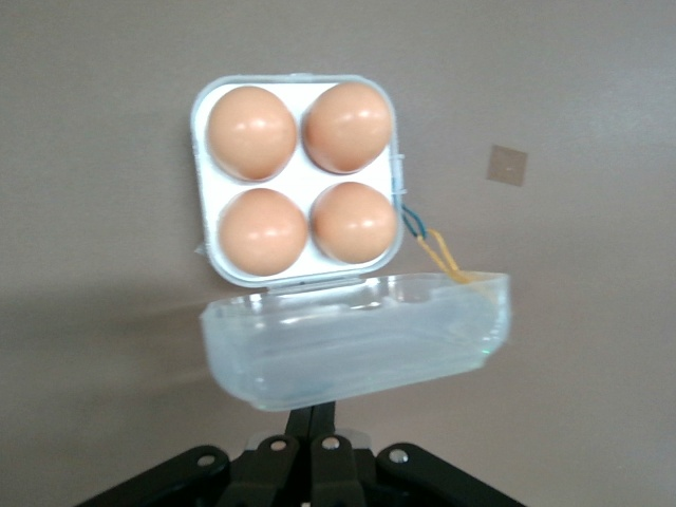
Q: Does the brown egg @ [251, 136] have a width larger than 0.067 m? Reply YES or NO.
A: NO
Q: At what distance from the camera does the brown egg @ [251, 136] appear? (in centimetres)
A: Around 17.5 cm.
